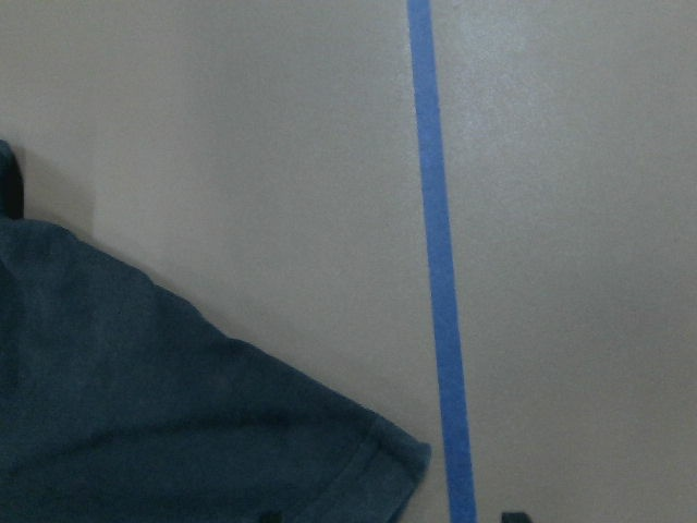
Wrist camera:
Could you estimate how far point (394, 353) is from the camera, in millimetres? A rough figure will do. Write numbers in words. Two hundred three millimetres
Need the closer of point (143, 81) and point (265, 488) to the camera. Point (265, 488)
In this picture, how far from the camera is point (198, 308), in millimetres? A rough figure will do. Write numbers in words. Two hundred nineteen millimetres
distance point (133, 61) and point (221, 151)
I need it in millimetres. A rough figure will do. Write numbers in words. Sixty-nine millimetres
